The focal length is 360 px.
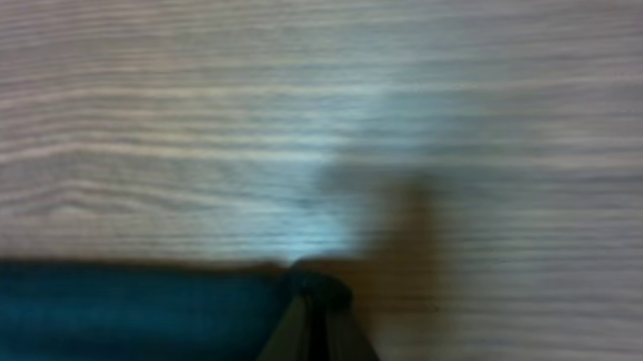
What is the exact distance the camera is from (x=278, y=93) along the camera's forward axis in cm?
12.1

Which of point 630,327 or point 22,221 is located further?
point 22,221

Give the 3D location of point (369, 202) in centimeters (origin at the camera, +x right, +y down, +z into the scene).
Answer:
(1.5, 0.7, 11.5)

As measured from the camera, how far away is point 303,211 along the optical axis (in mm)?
117

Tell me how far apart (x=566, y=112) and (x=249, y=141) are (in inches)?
3.92

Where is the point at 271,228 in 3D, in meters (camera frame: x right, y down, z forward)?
(-0.016, 0.016, 0.119)

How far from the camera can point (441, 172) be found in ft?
0.370

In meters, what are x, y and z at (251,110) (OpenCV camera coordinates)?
(-0.024, -0.024, 0.122)

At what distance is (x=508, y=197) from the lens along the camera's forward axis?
4.32 inches

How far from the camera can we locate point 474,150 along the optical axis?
112 mm

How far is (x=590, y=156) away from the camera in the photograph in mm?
107

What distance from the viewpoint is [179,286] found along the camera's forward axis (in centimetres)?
12.0

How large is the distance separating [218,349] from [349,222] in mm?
60

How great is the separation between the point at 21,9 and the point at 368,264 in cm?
16.0

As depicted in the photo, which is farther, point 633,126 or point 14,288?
point 14,288

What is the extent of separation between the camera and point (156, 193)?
0.408 feet

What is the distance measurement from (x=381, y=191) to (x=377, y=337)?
0.045 metres

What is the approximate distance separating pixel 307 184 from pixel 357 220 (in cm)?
2.0

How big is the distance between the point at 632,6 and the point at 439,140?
0.226 feet

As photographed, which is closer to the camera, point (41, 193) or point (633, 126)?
point (633, 126)

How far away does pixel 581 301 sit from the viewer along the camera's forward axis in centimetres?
10.6
